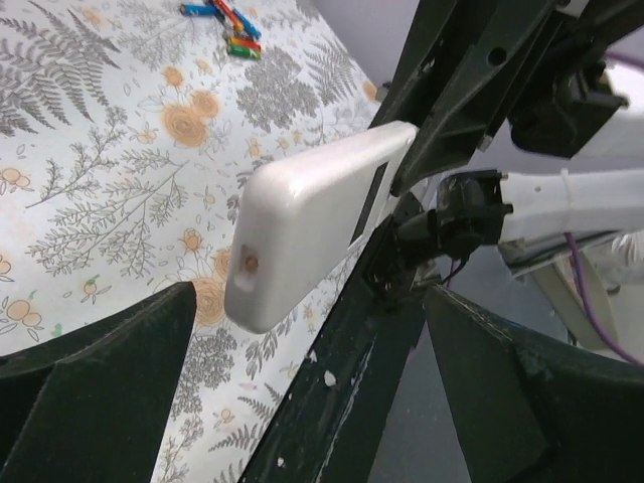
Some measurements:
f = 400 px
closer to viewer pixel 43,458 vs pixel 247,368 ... pixel 43,458
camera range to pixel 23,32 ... 0.307 m
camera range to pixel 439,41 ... 0.197 m
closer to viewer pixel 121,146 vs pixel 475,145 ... pixel 475,145
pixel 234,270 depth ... 0.110 m
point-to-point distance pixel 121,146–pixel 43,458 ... 0.308 m
